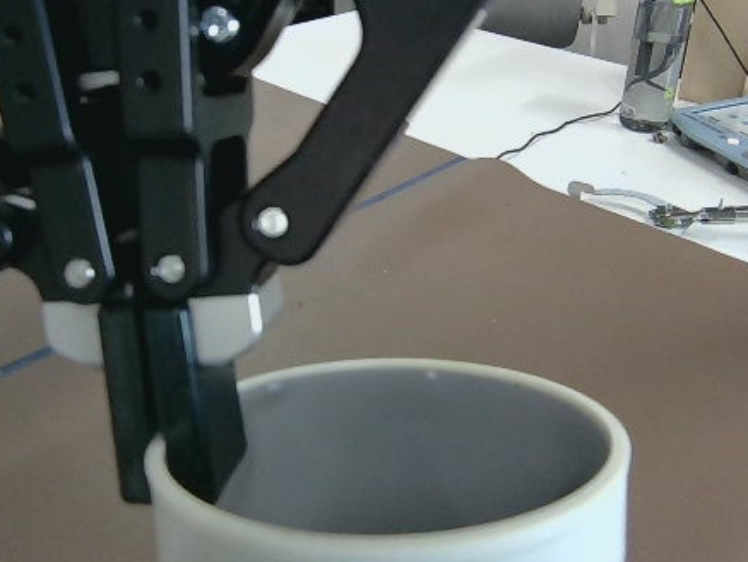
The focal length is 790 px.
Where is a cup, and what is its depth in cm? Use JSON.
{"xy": [399, 485], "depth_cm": 15.7}
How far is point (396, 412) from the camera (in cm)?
15.3
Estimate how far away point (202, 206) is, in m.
0.13
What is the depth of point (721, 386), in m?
0.50
